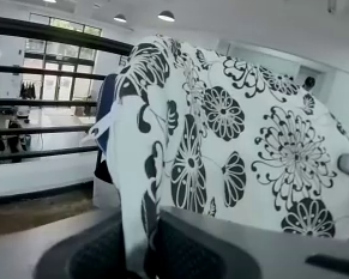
Give the depth of the surface at (210, 141) relative to the camera. Report lengths in centimeters. Round it.
~18 cm

I want to know how far the surface at (126, 96) is from the surface at (210, 122). Report lengths in centimeters. Round it.
~10 cm

Looking at this photo, what's the depth of the surface at (133, 92)? Report lengths in centimeters. Round it.
~10 cm

The surface at (210, 122) closer than the surface at (126, 96)?
no

distance from camera to the surface at (151, 134)? Report lengths in centimeters. Round it.
~10 cm

